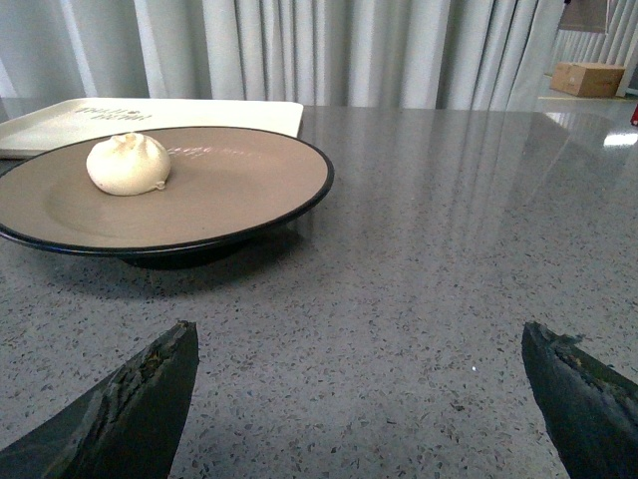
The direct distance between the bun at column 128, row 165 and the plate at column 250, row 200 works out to 8.9 centimeters.
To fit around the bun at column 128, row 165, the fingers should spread 5.7 centimeters.
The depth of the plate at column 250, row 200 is 29.4 centimeters.
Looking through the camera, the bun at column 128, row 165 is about 28.0 centimeters away.
